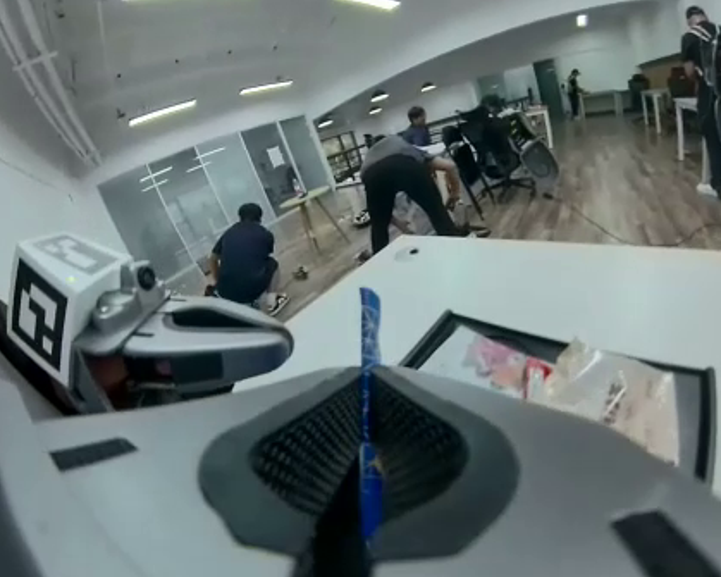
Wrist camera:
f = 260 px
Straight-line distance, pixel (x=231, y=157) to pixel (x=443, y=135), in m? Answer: 4.349
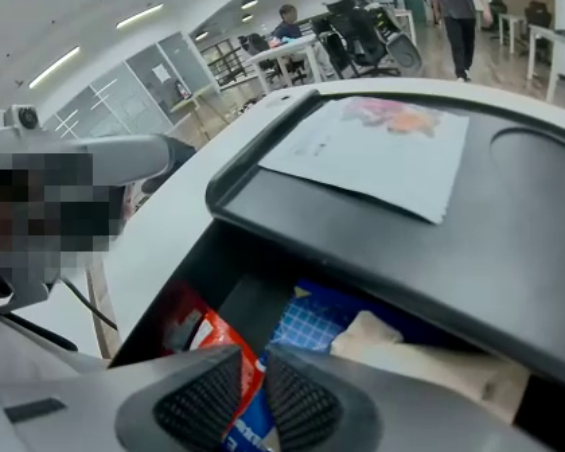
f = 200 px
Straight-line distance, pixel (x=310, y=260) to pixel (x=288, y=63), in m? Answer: 3.395
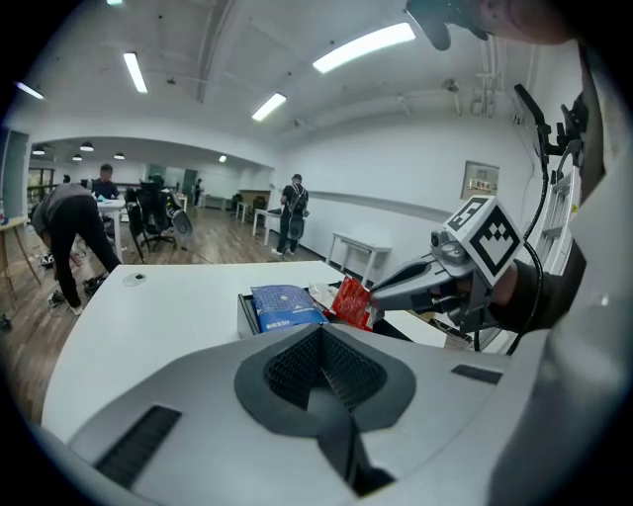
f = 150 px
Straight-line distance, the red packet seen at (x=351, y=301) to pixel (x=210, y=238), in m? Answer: 3.476
